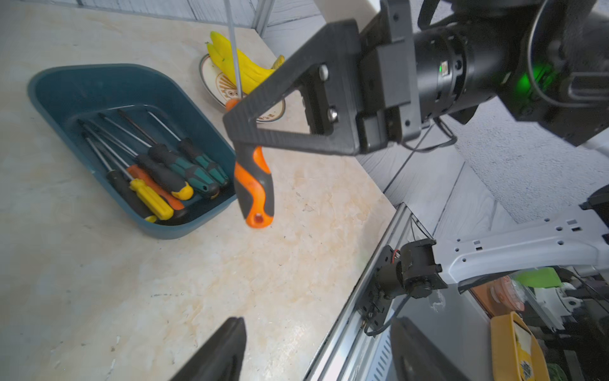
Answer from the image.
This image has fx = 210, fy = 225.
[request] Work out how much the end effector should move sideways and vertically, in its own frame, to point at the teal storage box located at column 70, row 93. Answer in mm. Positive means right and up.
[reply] -319, 80
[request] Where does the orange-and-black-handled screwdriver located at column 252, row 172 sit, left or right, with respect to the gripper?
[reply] left
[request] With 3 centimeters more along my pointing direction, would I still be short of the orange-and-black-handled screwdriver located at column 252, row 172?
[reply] Yes
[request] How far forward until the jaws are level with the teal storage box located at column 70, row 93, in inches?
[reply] 9.9
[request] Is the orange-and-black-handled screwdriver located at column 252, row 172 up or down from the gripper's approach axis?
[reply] up
